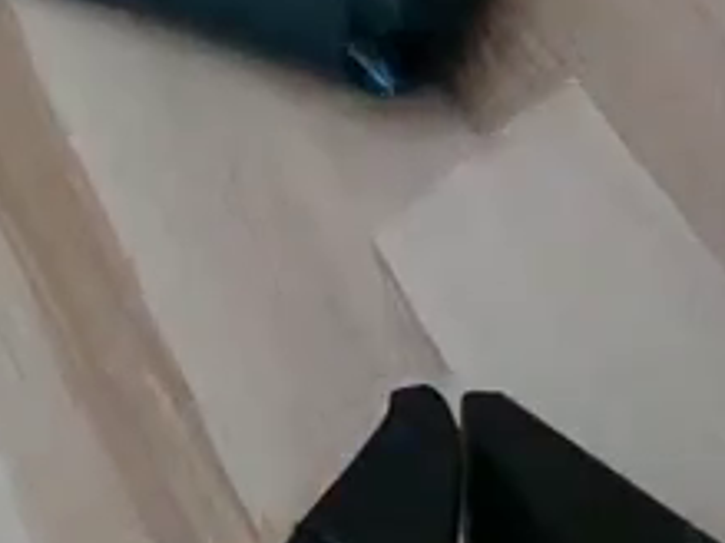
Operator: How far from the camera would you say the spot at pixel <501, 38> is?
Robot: about 18.4 cm
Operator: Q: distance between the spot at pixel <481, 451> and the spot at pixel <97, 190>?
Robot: about 14.7 cm
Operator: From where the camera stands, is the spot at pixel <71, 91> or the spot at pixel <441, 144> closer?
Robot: the spot at pixel <441, 144>
